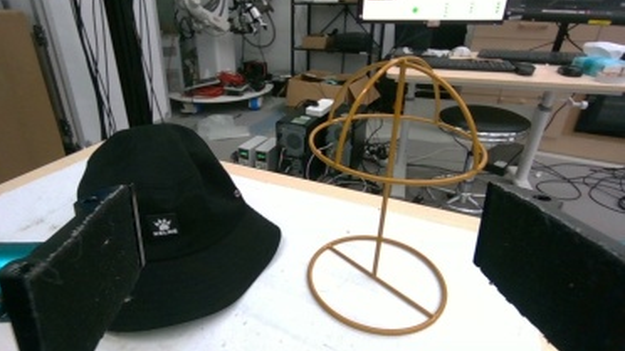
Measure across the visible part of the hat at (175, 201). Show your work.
Actual size ≈ 21.6 cm
Edge pixels: (157, 125), (203, 315)
Apparent size = √((203 − 157)² + (315 − 125)²) = 195 px
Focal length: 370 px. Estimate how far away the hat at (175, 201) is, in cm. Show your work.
Distance = focal length × actual size ÷ apparent size = 370 × 21.6 ÷ 195 = 41.0 cm
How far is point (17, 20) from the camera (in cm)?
177.2
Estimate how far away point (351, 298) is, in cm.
40.7
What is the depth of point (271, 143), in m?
2.077
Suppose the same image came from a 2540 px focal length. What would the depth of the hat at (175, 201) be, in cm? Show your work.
Distance = focal length × actual size ÷ apparent size = 2540 × 21.6 ÷ 195 = 281.4 cm
